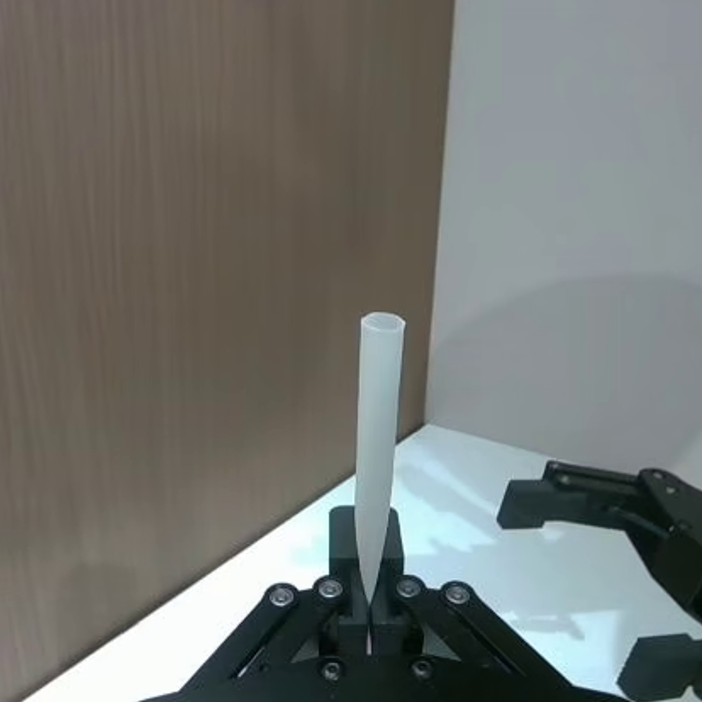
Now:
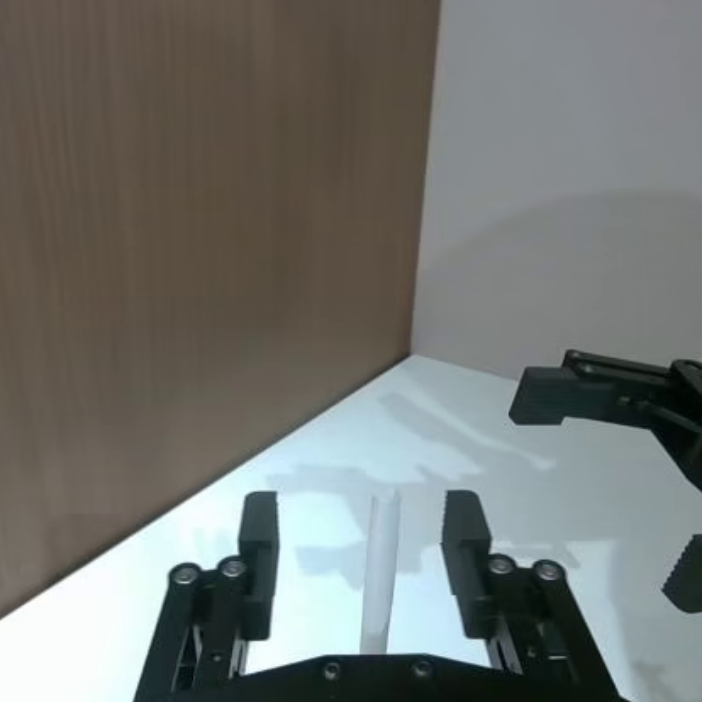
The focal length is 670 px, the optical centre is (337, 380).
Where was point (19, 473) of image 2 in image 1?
[63, 545]
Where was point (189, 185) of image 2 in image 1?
[221, 283]
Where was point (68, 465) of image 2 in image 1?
[107, 537]
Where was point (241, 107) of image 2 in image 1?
[269, 213]
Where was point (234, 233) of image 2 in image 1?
[261, 322]
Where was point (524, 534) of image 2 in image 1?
[529, 606]
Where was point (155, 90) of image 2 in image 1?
[194, 205]
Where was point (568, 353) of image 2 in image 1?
[549, 464]
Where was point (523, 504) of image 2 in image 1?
[530, 575]
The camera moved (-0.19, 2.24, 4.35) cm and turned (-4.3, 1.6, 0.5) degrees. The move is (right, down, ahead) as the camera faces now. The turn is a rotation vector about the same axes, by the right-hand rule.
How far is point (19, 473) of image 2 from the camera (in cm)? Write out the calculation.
In image 1: (63, 545)
Lens distortion: small
With the camera's turn undone = (63, 545) rotated by (4.3, -1.6, -0.5) degrees = (47, 497)
Shift in x = 47 − 19 = 28 px
Pixels from centre = 47 − 337 = -290 px
Depth = (focal length × move right − pixels from centre × move ahead) / shift = (670 × (-0.19) − (-290) × 4.35) / 28 = (-127.3 − (-1261.5)) / 28 = 1134.2 / 28 = 40.5 cm
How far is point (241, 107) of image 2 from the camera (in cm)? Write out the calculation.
In image 1: (269, 213)
Lens distortion: small
With the camera's turn undone = (269, 213) rotated by (4.3, -1.6, -0.5) degrees = (247, 159)
Shift in y = 159 − 107 = 52 px
Pixels from centre = 159 − 380 = -221 px
Depth = (focal length × move down − pixels from centre × move ahead) / shift = (670 × 2.24 − (-221) × 4.35) / 52 = (1500.8 − (-961.35)) / 52 = 2462.15 / 52 = 47.3 cm
